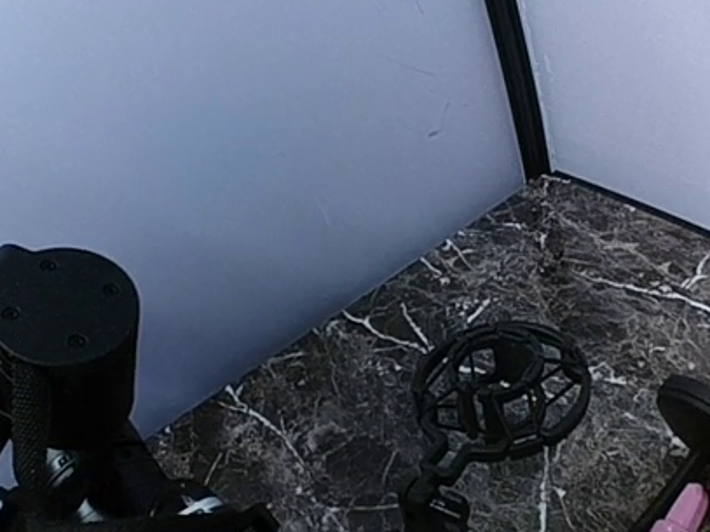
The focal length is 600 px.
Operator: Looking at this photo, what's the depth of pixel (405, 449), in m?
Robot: 0.517 m
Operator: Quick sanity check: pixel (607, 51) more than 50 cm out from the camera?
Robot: Yes
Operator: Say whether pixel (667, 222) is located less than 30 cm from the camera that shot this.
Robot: No
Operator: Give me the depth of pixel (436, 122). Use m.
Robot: 0.744 m
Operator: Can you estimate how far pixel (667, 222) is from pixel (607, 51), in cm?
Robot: 21.0 cm
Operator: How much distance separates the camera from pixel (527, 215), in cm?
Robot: 73.8 cm
